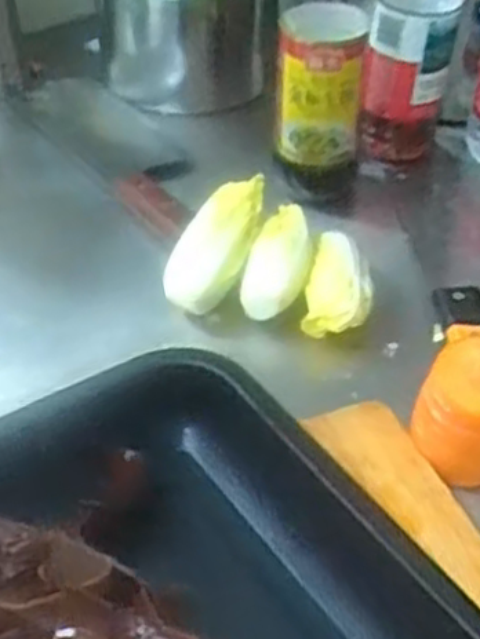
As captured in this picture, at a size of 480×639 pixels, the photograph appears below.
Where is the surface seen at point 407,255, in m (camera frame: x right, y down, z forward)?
(0.124, -0.047, 0.738)

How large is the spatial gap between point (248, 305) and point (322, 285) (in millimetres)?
49

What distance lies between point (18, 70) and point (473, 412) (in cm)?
58.1

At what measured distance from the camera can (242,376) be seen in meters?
0.516

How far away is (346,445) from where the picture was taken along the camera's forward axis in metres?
0.522

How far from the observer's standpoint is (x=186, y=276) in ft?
2.170

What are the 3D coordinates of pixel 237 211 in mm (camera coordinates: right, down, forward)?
(-2, -73, 664)

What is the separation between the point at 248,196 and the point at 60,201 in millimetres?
190

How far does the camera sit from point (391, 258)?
73.5 cm

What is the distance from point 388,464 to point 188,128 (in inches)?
17.52

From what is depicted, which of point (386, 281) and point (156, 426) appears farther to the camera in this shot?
point (386, 281)

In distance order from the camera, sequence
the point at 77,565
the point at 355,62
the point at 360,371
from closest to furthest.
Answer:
the point at 77,565 < the point at 360,371 < the point at 355,62

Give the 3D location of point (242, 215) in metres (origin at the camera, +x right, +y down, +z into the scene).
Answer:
(0.001, -0.070, 0.664)

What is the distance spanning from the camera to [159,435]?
48.8 cm

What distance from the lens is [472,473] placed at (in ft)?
1.733

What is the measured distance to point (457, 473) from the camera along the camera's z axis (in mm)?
531

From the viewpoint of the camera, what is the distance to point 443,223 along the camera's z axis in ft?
2.693

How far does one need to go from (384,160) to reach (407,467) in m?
0.382

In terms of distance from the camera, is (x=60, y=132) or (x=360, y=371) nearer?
(x=360, y=371)

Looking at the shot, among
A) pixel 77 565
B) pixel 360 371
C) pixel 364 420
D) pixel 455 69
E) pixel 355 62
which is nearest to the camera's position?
pixel 77 565

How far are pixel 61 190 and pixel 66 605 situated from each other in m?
0.444

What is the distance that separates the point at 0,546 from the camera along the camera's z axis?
0.442 meters
